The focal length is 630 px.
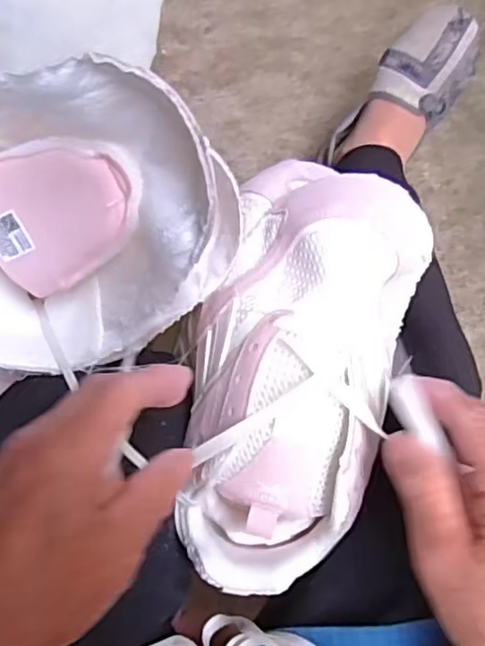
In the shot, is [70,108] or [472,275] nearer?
[70,108]

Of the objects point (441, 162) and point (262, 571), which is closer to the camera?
point (262, 571)

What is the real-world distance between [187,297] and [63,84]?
0.380 feet

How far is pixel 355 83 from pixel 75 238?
54.2 cm

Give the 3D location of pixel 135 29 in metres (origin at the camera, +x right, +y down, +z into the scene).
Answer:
(-0.133, -0.357, 0.783)

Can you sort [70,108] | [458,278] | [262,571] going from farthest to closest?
[458,278] > [262,571] > [70,108]

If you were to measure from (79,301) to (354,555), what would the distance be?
21.6cm

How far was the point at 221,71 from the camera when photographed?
790mm

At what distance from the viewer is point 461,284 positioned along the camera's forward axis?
74.5cm

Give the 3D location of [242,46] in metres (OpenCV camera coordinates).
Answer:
(-0.003, -0.336, 0.791)

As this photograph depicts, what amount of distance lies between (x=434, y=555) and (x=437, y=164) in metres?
0.605

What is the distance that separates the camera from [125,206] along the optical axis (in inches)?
12.57

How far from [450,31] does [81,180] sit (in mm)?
429

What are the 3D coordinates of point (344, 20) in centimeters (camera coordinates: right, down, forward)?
(11.9, -36.3, 79.3)

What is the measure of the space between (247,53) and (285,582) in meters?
0.647

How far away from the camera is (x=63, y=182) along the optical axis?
32.3 centimetres

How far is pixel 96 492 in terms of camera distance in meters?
0.229

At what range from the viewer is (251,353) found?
0.318 meters

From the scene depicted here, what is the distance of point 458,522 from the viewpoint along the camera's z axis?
0.266 m

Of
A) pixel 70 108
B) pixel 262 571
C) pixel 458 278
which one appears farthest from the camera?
pixel 458 278

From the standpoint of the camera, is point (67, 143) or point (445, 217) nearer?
point (67, 143)

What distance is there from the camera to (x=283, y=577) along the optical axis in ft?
1.132

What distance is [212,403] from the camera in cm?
33.4
